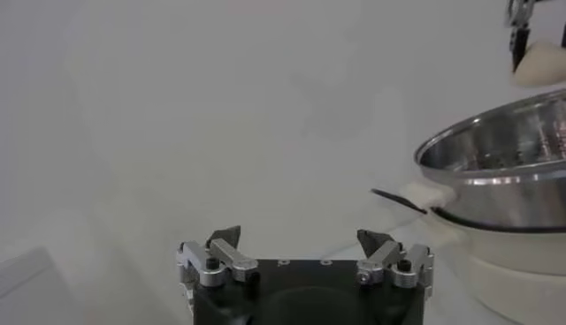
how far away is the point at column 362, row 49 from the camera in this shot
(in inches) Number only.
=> 24.8
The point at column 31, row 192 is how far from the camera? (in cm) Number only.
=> 69.4
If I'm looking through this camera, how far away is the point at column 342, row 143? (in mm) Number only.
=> 668
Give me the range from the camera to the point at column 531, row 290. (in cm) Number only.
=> 32.8
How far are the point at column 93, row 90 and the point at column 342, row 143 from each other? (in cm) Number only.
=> 57.9
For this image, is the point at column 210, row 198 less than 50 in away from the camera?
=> Yes.
